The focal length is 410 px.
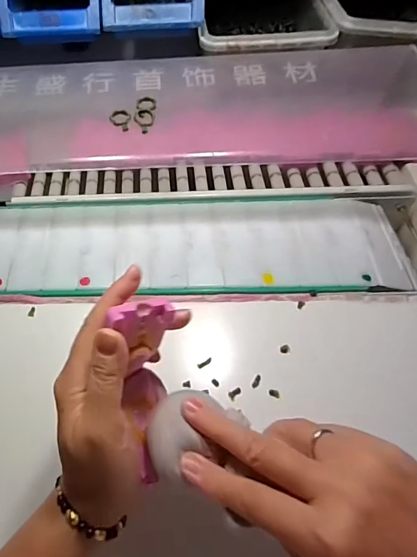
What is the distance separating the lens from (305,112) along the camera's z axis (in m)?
0.49

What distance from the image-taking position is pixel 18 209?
0.45 meters

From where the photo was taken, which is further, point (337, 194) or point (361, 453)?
point (337, 194)

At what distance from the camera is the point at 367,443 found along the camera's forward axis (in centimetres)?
25.5

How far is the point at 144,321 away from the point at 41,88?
1.108ft

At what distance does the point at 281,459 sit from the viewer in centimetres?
24.8

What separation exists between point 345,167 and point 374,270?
157mm

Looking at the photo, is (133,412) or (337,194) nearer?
(133,412)

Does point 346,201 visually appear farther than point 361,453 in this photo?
Yes

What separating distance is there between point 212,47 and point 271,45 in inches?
2.65

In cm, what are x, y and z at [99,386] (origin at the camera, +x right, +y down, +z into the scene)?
(-6.5, 6.0, 23.7)

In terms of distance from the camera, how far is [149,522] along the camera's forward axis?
0.32 metres

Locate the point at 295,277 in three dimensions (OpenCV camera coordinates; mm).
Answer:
(83, -6, 452)

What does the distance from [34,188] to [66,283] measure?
15.8 centimetres

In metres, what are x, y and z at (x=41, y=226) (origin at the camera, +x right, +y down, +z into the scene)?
(-0.194, -0.061, 0.444)

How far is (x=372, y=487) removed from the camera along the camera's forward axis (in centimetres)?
23.3

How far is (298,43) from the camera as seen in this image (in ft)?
1.57

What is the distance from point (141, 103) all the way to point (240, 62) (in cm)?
13.4

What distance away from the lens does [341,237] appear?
48.0cm

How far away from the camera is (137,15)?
17.55 inches

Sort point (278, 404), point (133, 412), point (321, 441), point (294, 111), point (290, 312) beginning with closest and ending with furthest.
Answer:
point (321, 441) → point (133, 412) → point (278, 404) → point (290, 312) → point (294, 111)

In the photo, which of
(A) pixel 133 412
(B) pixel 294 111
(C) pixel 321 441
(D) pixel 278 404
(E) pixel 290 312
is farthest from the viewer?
(B) pixel 294 111

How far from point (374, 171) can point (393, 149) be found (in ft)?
0.11
